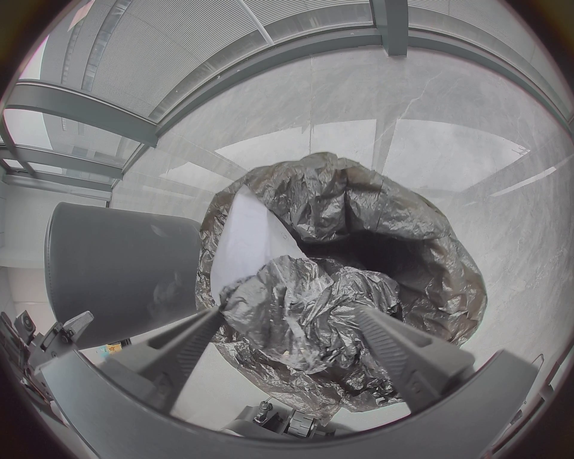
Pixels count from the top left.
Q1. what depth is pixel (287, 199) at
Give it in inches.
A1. From where the picture was taken, pixel (287, 199) is about 4.2 in away.

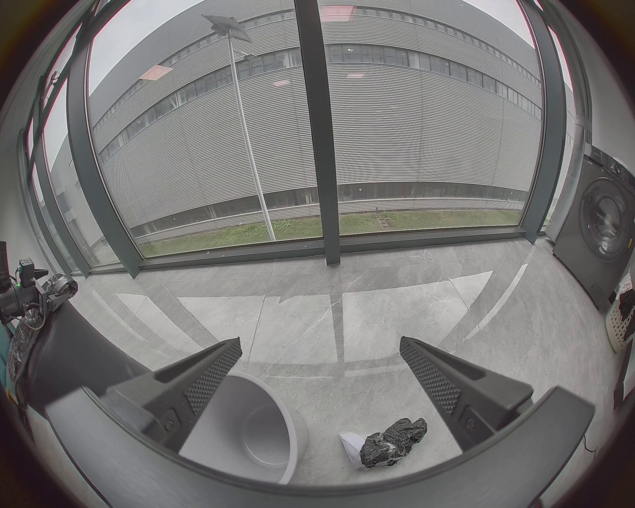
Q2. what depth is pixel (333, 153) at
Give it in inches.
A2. From where the picture was taken, pixel (333, 153) is about 20.5 in away.

